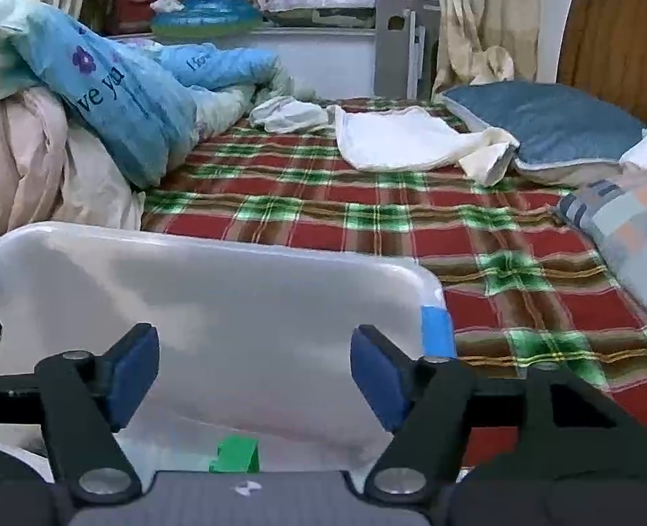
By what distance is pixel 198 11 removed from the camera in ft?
5.87

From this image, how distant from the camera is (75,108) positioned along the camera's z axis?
1.789 ft

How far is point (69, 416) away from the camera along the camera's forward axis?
0.227 ft

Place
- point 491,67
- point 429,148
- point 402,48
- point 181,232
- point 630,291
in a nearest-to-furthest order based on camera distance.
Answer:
point 630,291 < point 181,232 < point 429,148 < point 491,67 < point 402,48

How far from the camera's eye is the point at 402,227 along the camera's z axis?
0.65 meters

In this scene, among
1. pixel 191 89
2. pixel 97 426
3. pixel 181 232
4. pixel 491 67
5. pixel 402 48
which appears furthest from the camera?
pixel 402 48

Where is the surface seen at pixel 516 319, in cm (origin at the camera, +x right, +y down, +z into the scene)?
(18.6, 5.6, 45.6)

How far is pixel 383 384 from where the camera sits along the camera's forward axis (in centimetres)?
11.0

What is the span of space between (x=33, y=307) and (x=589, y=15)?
1491 mm

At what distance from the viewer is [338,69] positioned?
6.504 feet

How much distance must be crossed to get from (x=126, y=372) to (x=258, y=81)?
1.23 meters

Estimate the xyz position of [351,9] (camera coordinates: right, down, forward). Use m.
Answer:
(0.143, -1.049, 1.916)

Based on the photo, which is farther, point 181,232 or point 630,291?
point 181,232

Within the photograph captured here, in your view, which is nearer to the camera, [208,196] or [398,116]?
[208,196]

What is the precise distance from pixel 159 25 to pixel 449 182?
157.1cm

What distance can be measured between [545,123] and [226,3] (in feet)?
4.89

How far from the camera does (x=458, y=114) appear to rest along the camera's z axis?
46.45 inches

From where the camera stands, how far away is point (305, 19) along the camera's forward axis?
192.9cm

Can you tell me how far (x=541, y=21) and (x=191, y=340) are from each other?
1.94m

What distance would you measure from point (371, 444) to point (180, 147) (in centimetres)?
56.6

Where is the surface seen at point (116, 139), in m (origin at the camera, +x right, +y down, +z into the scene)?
(-0.264, -0.158, 0.594)

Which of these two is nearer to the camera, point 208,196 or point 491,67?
point 208,196

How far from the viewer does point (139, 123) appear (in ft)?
2.03
